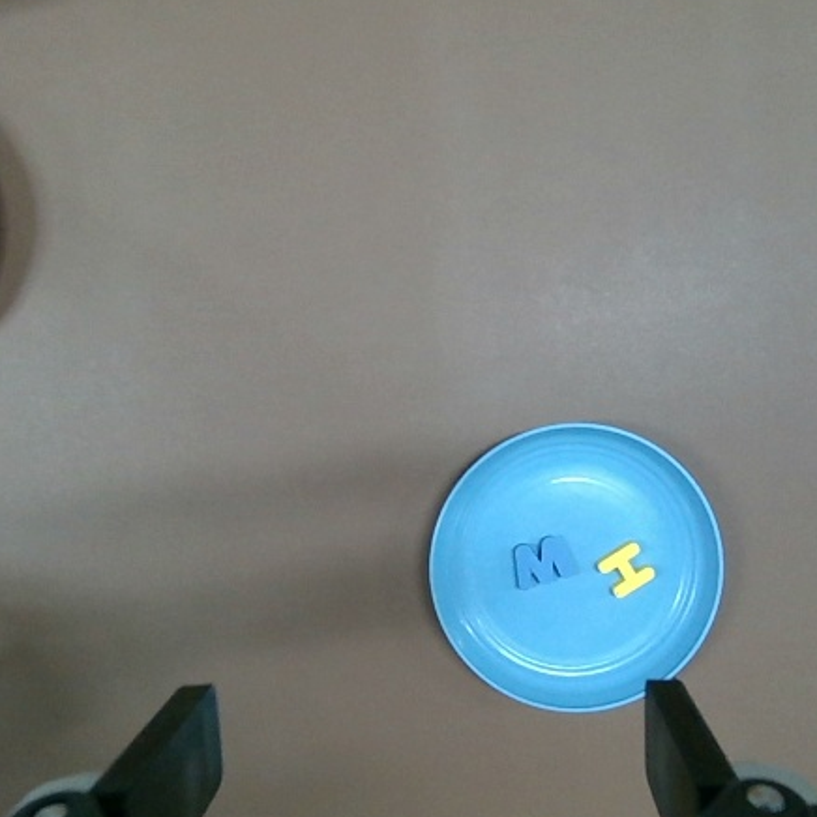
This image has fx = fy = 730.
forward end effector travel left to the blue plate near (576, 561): 33.4 cm
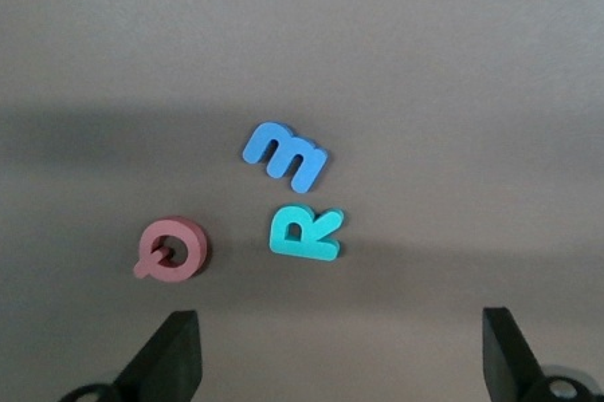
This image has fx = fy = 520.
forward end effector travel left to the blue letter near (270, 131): 8.9 cm
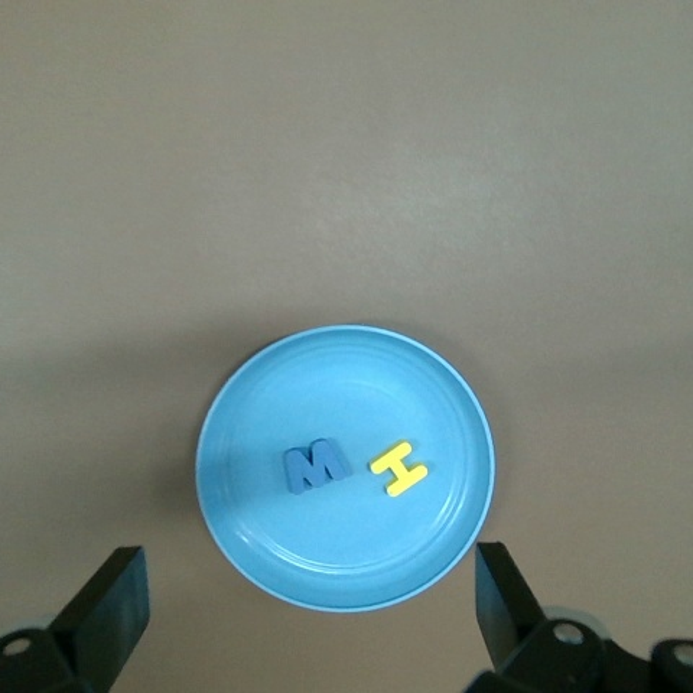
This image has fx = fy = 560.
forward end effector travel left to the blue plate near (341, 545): 21.8 cm
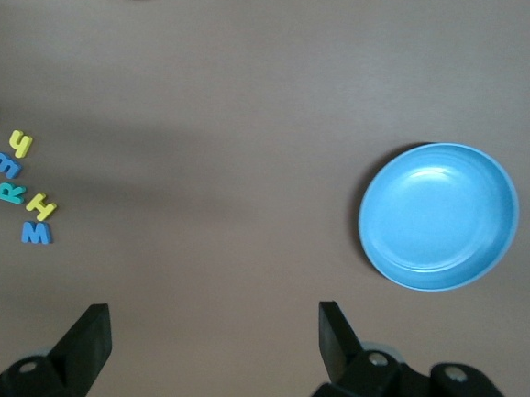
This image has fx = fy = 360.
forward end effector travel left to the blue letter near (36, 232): 33.1 cm
